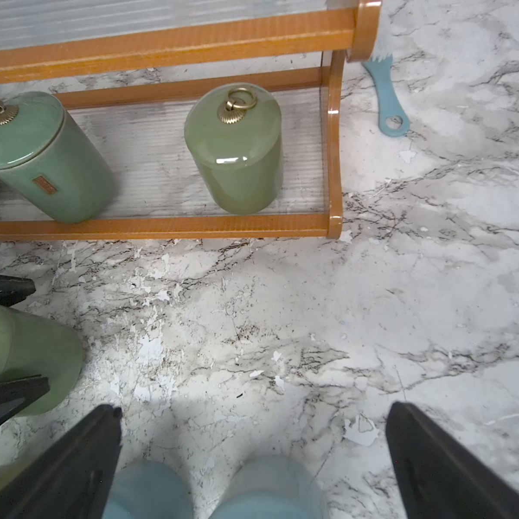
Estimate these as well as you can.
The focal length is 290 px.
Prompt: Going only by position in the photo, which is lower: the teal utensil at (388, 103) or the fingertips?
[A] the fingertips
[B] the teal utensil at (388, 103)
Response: A

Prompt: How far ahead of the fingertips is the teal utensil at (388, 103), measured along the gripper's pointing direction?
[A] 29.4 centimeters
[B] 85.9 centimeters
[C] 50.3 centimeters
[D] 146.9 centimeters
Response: A

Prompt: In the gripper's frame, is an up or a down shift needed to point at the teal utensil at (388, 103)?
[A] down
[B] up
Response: B

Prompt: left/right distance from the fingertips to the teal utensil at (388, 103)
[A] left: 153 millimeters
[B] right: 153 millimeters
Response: B

